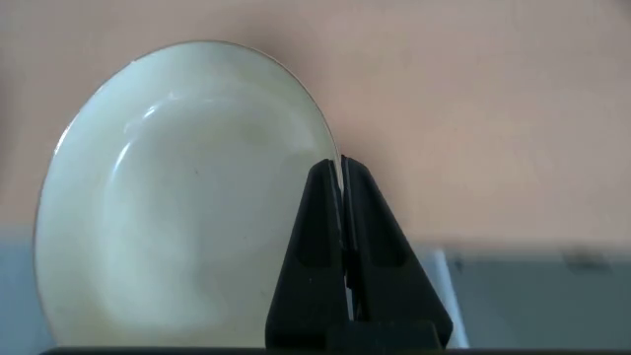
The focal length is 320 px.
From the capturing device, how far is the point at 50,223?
0.157 m

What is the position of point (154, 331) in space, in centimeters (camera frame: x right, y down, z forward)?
(-7.9, 7.8, 15.9)

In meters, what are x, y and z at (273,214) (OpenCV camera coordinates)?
(-0.021, 0.020, 0.163)

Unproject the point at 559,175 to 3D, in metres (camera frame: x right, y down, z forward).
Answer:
(0.133, 0.000, 0.175)

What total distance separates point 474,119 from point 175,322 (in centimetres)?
20.0

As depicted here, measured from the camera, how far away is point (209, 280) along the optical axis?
6.46 inches

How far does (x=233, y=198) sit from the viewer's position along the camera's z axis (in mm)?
169

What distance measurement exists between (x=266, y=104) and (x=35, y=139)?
0.210 m

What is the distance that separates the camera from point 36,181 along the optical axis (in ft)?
0.774

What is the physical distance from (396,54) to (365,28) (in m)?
0.032

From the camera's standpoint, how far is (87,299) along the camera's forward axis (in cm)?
15.9

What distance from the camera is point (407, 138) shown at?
0.643 ft

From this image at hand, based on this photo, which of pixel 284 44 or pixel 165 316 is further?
pixel 284 44

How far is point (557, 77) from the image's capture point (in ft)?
0.629

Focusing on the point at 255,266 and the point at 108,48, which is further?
the point at 108,48

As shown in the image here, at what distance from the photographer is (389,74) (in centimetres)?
21.2

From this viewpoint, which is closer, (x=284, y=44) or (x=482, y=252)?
(x=482, y=252)

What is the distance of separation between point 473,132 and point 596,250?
0.085m

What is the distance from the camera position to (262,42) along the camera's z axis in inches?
9.41

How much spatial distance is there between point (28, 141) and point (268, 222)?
8.79 inches

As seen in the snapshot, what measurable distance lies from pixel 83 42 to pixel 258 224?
0.245 metres
